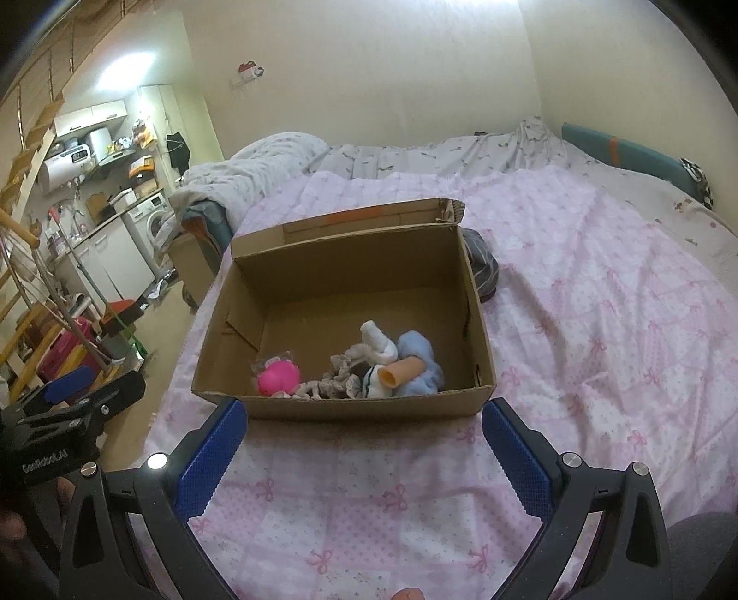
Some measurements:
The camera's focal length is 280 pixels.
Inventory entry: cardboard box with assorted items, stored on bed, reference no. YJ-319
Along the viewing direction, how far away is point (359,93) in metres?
About 1.272 meters
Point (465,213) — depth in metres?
About 0.608 meters
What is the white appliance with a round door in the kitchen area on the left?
A washing machine
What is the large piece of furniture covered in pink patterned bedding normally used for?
Sleeping or resting
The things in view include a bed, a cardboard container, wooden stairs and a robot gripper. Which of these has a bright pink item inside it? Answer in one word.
Container
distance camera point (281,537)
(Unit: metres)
About 0.196 meters
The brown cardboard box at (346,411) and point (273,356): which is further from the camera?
Point (273,356)
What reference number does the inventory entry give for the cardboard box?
The reference number for the cardboard box is YJ-319.
